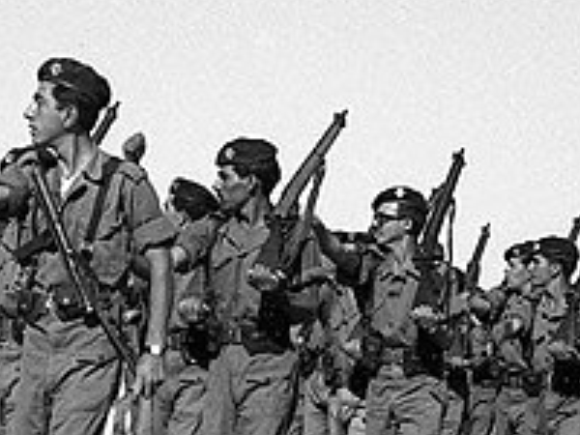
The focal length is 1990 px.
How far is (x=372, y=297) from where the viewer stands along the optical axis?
10.6m

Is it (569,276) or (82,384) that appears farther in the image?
(569,276)

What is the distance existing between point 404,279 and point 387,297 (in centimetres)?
16

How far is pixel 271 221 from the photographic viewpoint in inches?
375

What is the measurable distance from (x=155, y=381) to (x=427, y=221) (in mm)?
4214

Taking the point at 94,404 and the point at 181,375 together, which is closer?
the point at 94,404

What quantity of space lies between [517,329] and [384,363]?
2.30 meters

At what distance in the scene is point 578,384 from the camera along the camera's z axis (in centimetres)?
1162

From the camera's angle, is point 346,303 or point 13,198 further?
point 346,303

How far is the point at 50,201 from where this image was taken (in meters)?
7.65

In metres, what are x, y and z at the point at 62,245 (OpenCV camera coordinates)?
(-0.87, 0.11, 7.55)

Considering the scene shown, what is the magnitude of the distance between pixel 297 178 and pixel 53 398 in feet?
14.2

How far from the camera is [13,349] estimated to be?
35.9ft

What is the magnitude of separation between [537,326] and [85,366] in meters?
5.31

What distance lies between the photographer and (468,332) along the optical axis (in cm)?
1147

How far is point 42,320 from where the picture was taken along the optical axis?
300 inches

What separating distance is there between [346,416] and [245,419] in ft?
11.4

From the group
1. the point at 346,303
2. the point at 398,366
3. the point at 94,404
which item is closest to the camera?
the point at 94,404

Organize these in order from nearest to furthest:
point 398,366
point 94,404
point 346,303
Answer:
point 94,404
point 398,366
point 346,303

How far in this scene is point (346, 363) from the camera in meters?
11.4

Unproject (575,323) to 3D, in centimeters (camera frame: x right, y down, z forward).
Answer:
(173, 64, 1200)

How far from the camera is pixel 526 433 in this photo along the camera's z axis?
12222 millimetres

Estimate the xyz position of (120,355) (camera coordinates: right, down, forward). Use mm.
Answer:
(-652, 529, 7618)
